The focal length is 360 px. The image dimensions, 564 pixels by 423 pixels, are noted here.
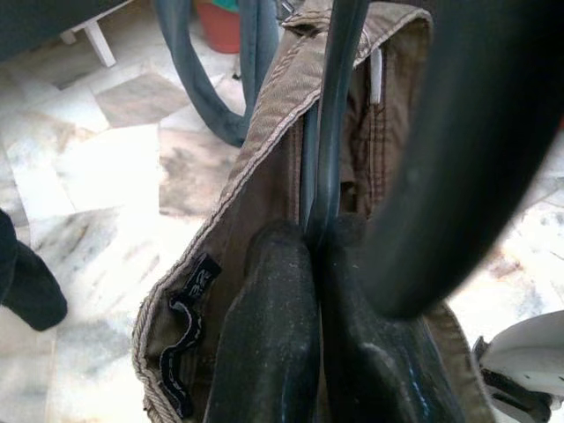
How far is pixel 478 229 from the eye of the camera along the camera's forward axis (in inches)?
2.65

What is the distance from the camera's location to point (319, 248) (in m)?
0.087

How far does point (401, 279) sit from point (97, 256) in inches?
39.14

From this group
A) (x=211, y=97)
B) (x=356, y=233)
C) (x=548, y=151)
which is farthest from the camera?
(x=211, y=97)

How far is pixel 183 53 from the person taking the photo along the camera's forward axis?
0.873 m

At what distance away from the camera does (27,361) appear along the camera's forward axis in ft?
2.570

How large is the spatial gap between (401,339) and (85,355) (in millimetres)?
919

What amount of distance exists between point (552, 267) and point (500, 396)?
28.49 inches

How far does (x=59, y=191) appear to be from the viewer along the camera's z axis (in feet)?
3.342

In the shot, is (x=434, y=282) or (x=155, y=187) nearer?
(x=434, y=282)

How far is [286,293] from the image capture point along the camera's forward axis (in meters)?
0.066

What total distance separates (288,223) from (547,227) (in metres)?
1.125

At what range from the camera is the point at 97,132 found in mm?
1125

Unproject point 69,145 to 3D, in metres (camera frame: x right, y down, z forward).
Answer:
(-0.672, -0.189, 1.100)

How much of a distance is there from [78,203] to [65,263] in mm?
184

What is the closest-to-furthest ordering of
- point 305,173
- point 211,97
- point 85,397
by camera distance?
point 305,173
point 85,397
point 211,97

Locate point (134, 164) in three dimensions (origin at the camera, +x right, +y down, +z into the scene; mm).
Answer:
(-451, -127, 1064)

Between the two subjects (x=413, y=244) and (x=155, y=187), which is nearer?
(x=413, y=244)

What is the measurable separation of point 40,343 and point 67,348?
6.7cm

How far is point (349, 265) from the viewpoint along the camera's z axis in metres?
0.080

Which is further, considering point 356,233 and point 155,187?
point 155,187

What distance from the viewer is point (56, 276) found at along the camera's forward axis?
0.890 metres

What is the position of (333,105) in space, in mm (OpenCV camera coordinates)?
(12, -25, 88)
